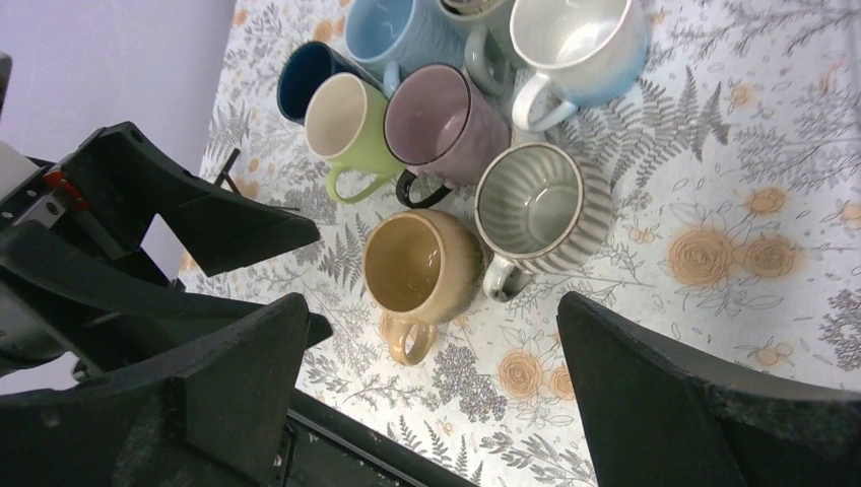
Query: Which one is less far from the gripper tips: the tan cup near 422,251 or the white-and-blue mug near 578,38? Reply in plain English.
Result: Nearer: the tan cup
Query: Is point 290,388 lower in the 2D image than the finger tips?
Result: Yes
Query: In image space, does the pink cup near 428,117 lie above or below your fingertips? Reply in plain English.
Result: In the photo, the pink cup near 428,117 is above the fingertips.
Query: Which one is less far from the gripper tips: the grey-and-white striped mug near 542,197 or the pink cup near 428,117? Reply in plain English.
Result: Nearer: the grey-and-white striped mug
